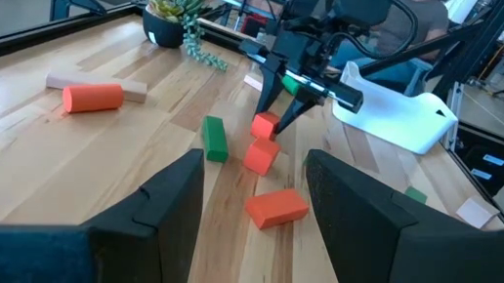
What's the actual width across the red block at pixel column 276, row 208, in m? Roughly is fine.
0.03 m.
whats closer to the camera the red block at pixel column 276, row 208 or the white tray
The red block.
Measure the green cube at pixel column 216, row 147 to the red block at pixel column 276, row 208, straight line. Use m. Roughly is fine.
0.10 m.
